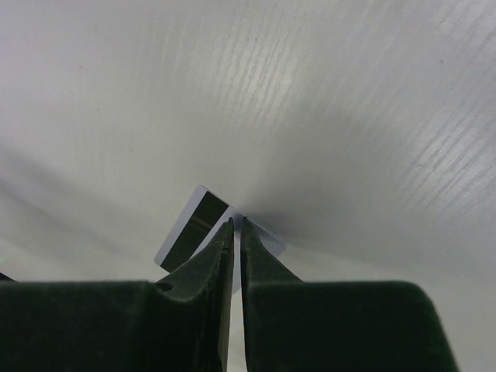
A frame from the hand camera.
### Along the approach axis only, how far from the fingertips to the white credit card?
0.4 inches.

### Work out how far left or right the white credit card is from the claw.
0.7 inches to the left.

